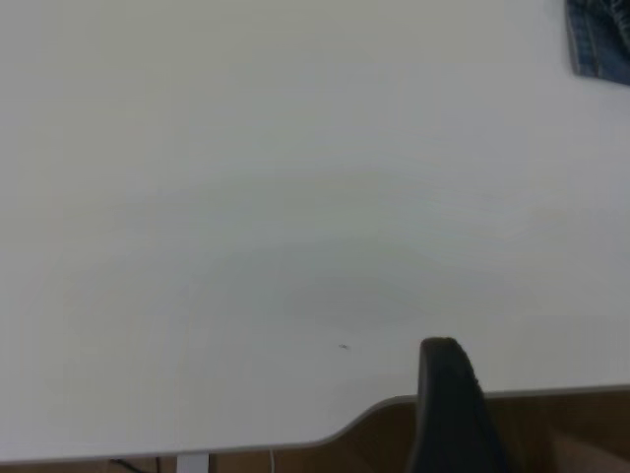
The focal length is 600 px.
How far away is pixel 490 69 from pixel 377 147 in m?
0.12

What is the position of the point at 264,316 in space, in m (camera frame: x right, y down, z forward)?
(-0.039, 0.050, 0.407)

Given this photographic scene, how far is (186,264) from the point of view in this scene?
43.2 cm

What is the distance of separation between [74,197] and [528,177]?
1.127ft

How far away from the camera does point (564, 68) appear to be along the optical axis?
49.8cm

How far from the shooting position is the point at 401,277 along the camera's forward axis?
41.7cm

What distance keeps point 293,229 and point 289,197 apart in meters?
0.03

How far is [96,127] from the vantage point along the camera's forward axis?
0.50 metres

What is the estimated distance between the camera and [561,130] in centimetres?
46.6

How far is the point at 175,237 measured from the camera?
443 millimetres

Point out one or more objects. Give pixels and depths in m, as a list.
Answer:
- pants (600, 39): 0.480 m

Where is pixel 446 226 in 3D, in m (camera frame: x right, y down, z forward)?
(0.090, -0.012, 0.434)

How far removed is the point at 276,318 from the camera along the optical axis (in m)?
0.41

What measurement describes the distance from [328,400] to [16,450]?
192 mm

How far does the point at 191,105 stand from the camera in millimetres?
504

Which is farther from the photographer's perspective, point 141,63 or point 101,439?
point 141,63
